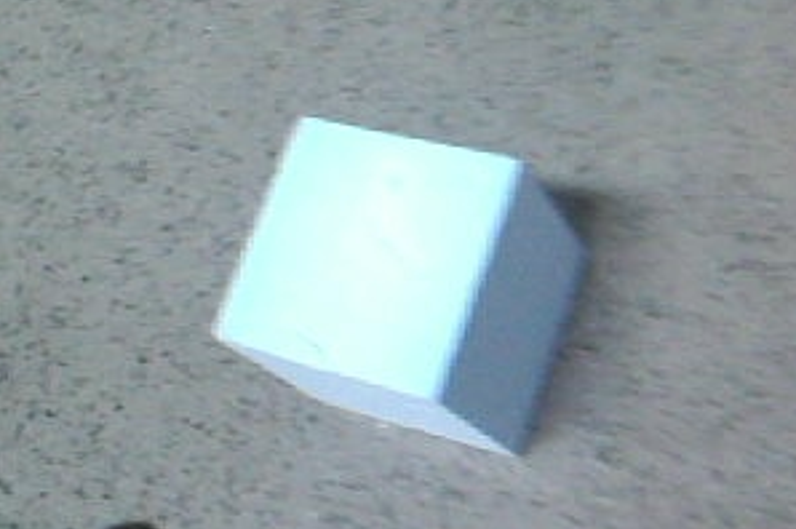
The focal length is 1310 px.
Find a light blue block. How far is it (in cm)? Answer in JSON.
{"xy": [410, 273], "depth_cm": 30.0}
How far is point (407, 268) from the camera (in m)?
0.30
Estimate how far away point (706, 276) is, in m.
0.35
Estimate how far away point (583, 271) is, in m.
0.35
